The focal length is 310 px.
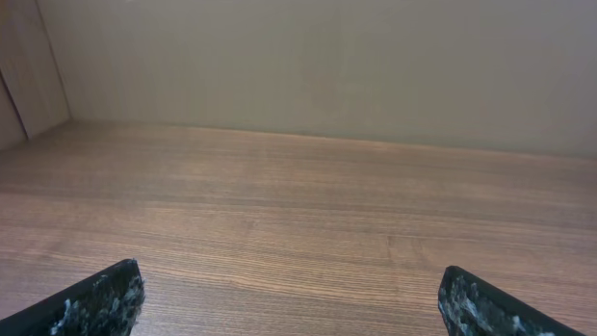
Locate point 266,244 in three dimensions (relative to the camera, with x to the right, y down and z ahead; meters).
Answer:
(-0.037, 0.087, 0.356)

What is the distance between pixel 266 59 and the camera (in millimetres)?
579

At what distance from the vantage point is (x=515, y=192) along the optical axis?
47.6 centimetres

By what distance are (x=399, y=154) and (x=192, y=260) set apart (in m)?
0.40

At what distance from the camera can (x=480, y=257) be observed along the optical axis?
1.152ft

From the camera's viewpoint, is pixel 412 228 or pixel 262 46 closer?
pixel 412 228

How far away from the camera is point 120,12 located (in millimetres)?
563

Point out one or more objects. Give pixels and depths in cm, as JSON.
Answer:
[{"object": "darker panel", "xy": [21, 72], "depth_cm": 54.7}, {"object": "plain beige wall", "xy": [334, 61], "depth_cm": 56.8}]

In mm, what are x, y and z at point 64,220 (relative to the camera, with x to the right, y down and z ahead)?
(-286, 65, 373)

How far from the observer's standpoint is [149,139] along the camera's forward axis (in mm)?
588

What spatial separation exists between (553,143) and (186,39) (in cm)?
72.5

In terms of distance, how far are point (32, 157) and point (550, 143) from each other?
0.93 meters

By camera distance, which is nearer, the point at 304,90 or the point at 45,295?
the point at 45,295

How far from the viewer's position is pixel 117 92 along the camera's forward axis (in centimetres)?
63.6

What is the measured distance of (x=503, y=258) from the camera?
0.35m

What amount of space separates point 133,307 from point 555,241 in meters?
0.47

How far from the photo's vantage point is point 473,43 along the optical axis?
20.99 inches
